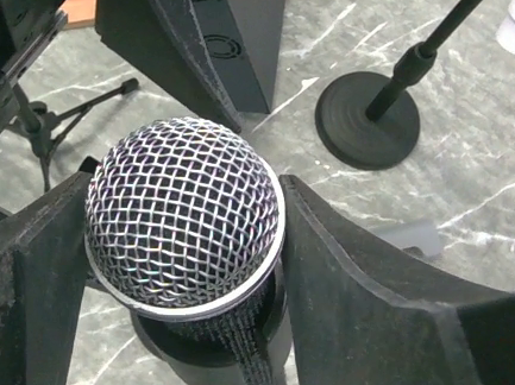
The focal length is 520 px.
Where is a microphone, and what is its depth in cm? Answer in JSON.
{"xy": [186, 210], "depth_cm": 11.9}
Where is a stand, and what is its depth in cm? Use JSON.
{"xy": [368, 111], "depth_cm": 53.1}
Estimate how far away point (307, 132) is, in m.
0.548
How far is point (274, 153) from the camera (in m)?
0.538
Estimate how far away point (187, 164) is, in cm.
12.4
